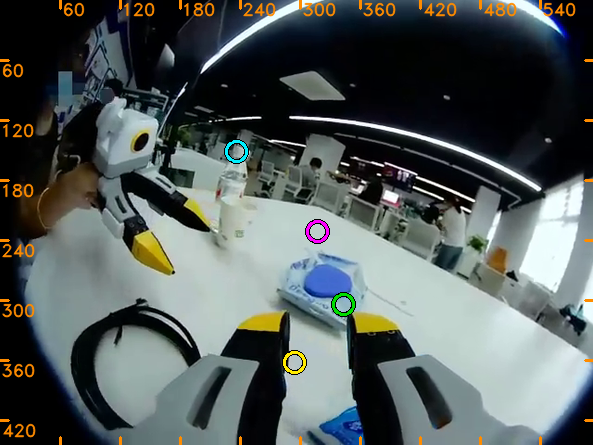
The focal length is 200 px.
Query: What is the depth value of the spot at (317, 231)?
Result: Approximately 668 mm.
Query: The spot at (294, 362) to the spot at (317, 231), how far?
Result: Approximately 520 mm.
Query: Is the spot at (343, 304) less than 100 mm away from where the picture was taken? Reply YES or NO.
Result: NO.
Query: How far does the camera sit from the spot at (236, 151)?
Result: Approximately 347 mm.
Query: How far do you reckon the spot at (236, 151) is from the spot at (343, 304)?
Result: Approximately 336 mm.
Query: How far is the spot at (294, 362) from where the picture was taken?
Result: Approximately 163 mm.
